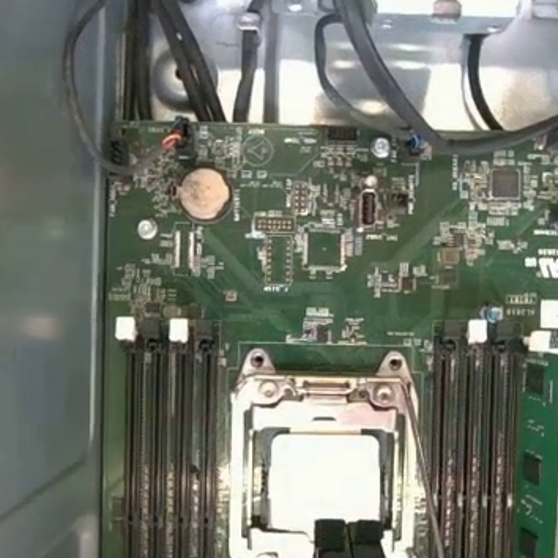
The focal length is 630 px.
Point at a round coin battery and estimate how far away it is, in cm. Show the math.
Location: (202, 194)
Edges: (192, 170), (217, 220)
Size in the image = √((217 - 192)² + (220 - 170)²) = 56 px
Actual size ≈ 2.2 cm
Distance from the camera = focal length · actual size / size in the image = 630 · 2.2 / 56 = 24.8 cm
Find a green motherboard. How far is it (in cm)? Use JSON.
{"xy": [333, 235], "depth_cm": 25.5}
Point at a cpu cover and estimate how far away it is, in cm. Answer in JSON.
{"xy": [320, 391], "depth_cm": 25.0}
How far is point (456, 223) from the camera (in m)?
0.26
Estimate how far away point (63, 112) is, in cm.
21.3
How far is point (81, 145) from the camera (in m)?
0.23
